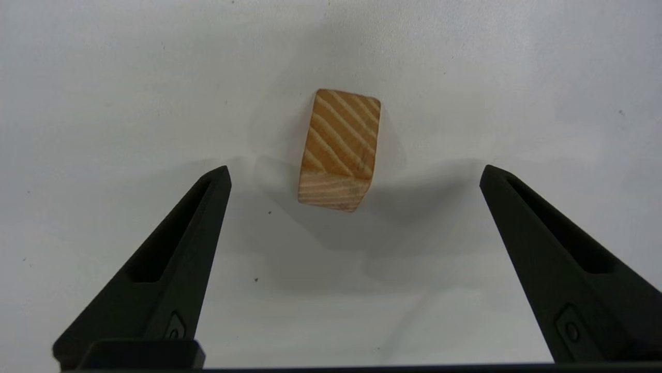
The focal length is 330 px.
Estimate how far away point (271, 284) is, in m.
0.160
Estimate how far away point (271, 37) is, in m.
0.121
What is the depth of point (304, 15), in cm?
11.8
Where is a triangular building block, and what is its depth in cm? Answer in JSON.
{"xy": [338, 150], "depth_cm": 11.9}
